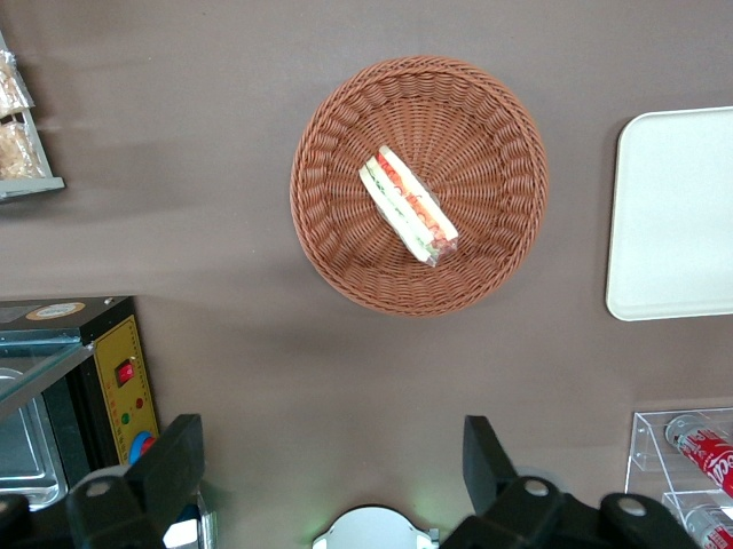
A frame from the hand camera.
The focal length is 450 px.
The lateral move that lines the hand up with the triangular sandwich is 5.6 cm to the right.
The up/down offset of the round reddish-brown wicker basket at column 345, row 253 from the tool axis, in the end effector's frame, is 1.9 cm up.
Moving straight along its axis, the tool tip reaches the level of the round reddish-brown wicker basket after 40.9 cm.
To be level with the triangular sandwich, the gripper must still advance 32.7 cm.
